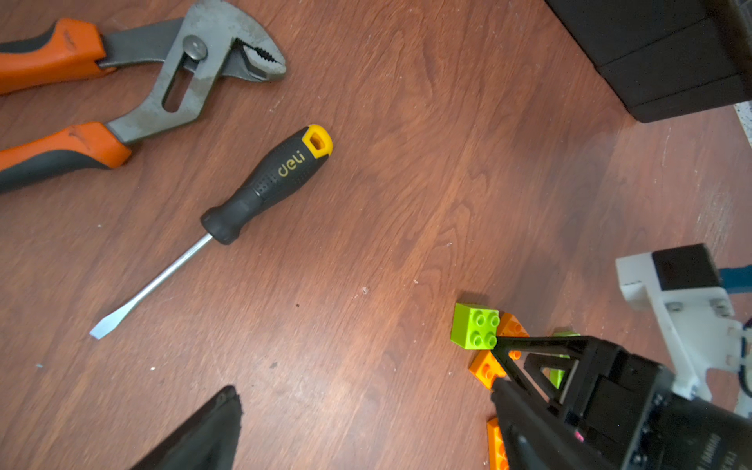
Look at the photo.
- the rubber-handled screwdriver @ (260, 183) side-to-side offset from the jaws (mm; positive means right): -65
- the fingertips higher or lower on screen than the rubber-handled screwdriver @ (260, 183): lower
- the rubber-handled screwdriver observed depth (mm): 155
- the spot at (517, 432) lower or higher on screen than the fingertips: lower
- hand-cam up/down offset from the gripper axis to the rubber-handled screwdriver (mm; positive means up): 46
